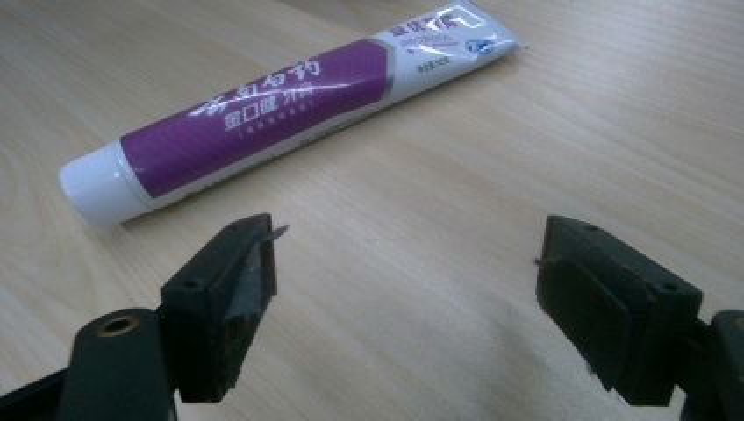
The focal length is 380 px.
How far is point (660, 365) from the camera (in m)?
0.064
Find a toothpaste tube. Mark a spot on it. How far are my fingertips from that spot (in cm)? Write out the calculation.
Where the fingertips would meet: pixel (401, 232), depth ≈ 11.2 cm
Toothpaste tube: pixel (269, 116), depth ≈ 14.6 cm
Ahead = object depth − fingertip depth = 14.6 − 11.2 = 3.4 cm
Right of the fingertips ≈ -4.8 cm
Down from the fingertips ≈ -4.2 cm
Total distance = √(ahead² + right² + down²) = √(3.4² + (-4.8)² + (-4.2)²) = 7.2 cm
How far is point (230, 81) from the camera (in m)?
0.197
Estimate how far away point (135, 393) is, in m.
0.048
